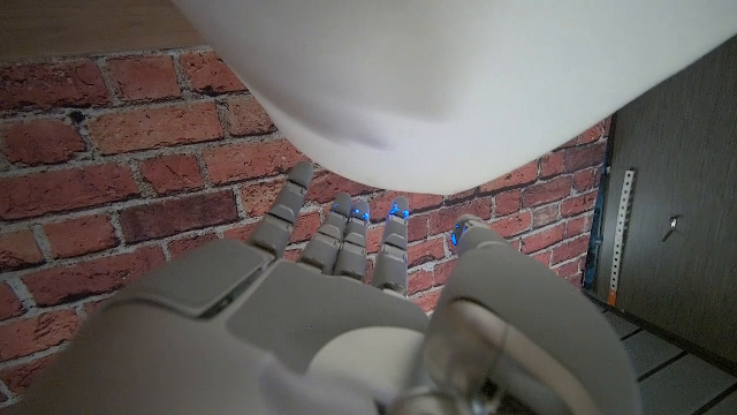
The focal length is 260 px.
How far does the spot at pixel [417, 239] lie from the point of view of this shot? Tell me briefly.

24.6 inches from the camera.

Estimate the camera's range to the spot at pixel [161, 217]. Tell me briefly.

Somewhere near 17.7 inches.

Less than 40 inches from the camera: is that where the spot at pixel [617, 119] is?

No

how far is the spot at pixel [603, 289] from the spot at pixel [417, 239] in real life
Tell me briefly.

Estimated: 74.6 inches.

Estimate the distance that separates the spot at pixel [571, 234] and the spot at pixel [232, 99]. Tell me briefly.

approx 38.2 inches

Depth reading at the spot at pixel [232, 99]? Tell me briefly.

Roughly 17.2 inches.

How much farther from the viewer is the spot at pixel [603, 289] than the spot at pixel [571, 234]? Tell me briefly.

37.1 inches farther.

